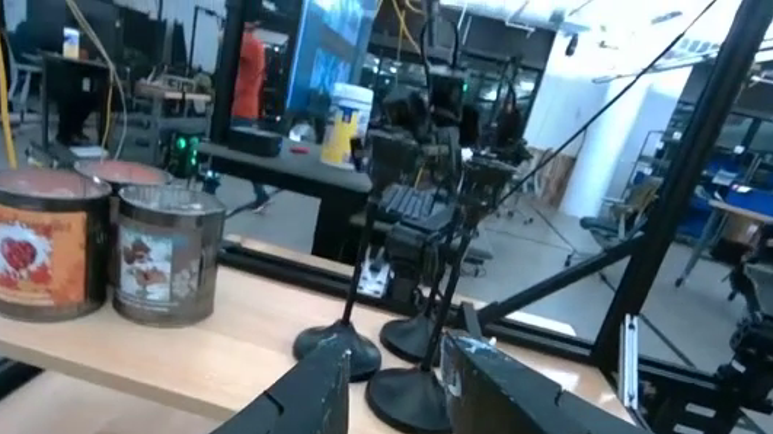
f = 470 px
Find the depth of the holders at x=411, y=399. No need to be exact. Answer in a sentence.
From the lens, the holders at x=411, y=399 is about 12 inches away.
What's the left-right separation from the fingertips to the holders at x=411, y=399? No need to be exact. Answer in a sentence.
Compared with the fingertips, the holders at x=411, y=399 sits off to the side by 1 inch right.
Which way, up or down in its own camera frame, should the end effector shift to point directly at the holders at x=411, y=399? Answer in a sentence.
Per the wrist feed, pointing the jaws at the holders at x=411, y=399 needs a move down.
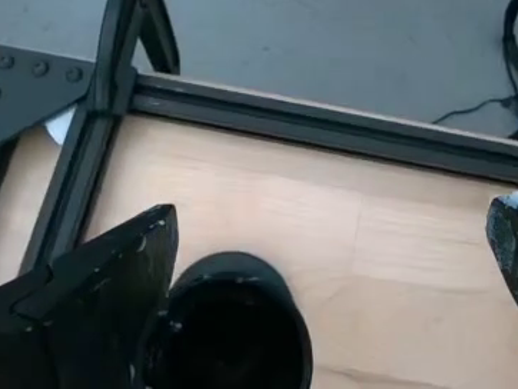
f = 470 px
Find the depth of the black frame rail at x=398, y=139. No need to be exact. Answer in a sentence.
From the lens, the black frame rail at x=398, y=139 is about 10 inches away.
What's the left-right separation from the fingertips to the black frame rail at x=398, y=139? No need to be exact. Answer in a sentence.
Compared with the fingertips, the black frame rail at x=398, y=139 sits off to the side by 2 inches right.
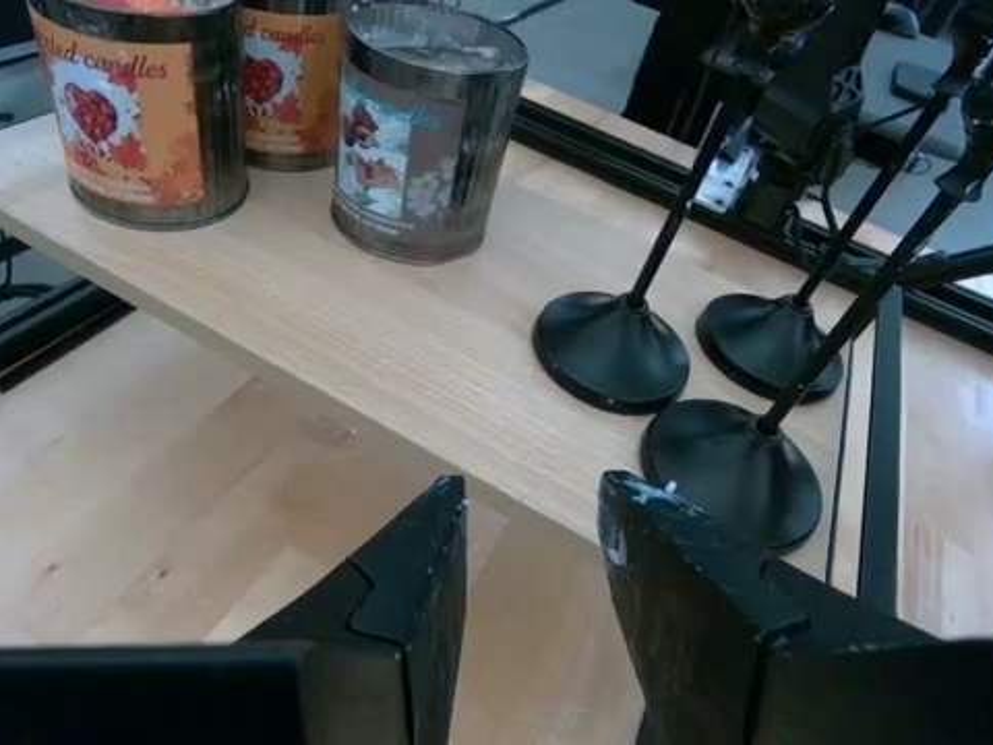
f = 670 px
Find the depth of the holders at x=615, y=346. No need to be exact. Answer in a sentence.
From the lens, the holders at x=615, y=346 is about 11 inches away.
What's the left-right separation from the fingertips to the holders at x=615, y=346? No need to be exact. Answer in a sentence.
Compared with the fingertips, the holders at x=615, y=346 sits off to the side by 2 inches right.
